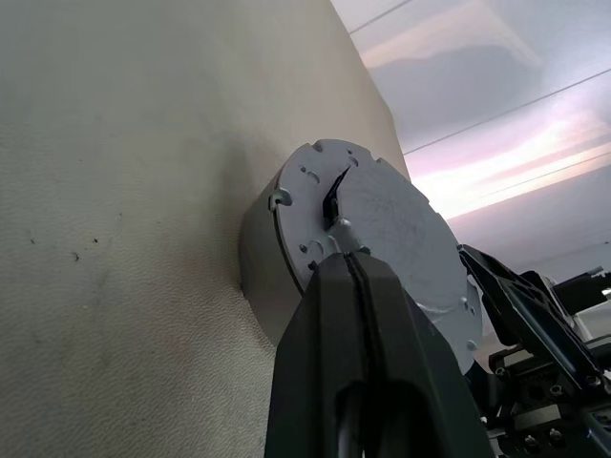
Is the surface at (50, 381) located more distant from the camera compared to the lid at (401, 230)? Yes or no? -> no
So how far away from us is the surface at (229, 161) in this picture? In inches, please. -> about 5.8 inches
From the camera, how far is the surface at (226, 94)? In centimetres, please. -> about 16.6 centimetres
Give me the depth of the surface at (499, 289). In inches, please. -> about 6.3 inches
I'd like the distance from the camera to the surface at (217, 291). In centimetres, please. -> about 11.8 centimetres
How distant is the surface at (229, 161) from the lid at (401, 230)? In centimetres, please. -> about 7.1 centimetres
